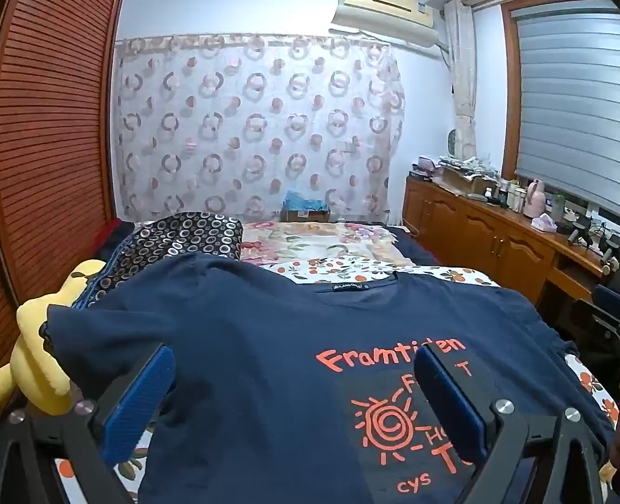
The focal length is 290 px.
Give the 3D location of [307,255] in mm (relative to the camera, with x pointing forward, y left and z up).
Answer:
(1241, 10, -16)

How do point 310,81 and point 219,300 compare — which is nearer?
point 219,300

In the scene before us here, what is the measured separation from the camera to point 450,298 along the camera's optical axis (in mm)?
427

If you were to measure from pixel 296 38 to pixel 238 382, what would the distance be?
2298 millimetres

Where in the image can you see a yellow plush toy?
(37, 354)

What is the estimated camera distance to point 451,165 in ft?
5.68

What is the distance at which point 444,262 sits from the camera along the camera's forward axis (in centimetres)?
190.7

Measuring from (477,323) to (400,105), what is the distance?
220.3 cm

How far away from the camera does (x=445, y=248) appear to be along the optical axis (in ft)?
6.17

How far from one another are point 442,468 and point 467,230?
1.74m

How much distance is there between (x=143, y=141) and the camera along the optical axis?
1788 mm

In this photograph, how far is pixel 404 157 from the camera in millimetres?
2265

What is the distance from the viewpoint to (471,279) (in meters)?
0.51

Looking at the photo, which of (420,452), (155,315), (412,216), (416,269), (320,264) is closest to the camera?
(420,452)

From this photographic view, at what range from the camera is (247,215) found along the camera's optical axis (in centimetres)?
218.9

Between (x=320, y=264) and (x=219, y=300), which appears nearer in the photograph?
(x=219, y=300)

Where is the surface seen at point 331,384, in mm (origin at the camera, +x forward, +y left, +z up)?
(262, -22, -131)

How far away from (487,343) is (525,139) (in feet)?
6.49
